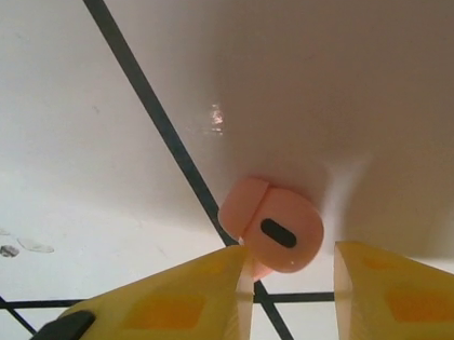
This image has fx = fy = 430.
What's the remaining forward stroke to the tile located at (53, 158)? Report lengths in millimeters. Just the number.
16
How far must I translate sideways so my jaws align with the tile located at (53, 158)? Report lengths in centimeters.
5.6 to the left
